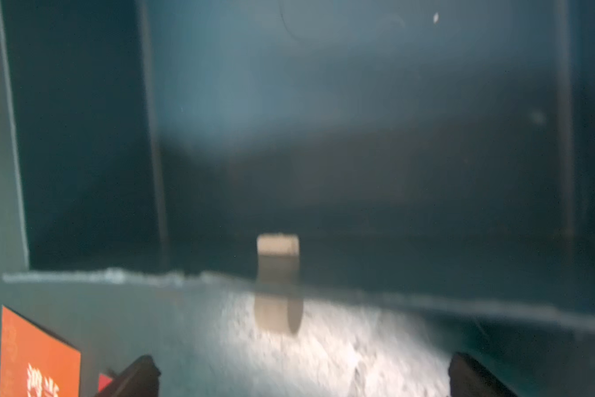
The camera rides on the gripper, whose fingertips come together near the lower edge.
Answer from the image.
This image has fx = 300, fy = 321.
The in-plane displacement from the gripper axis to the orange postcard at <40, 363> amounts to 193 millimetres left and 111 millimetres down.
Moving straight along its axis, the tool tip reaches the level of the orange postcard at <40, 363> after 87 millimetres.
